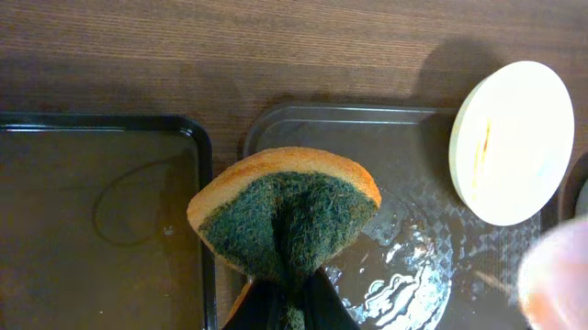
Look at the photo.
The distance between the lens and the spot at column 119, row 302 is 23.9 centimetres.
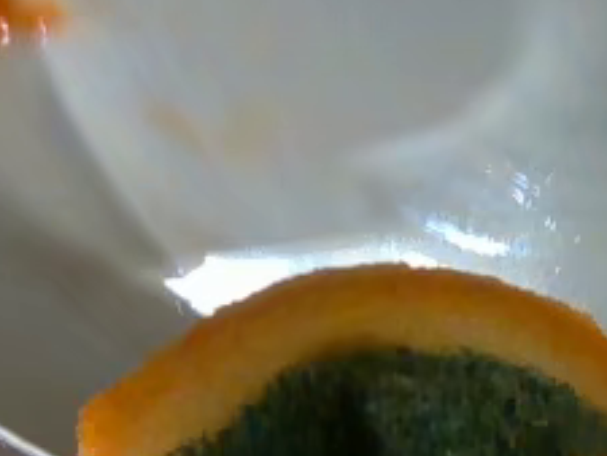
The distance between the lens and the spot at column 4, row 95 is 10.7 centimetres.
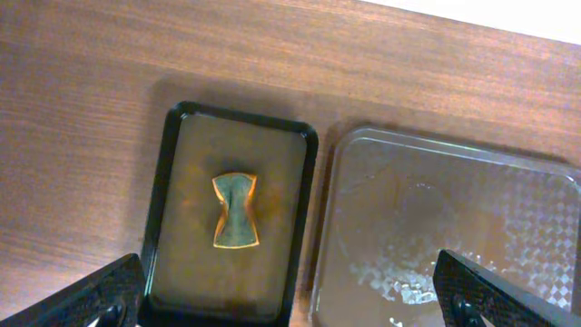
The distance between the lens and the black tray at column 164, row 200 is 38.0 centimetres.
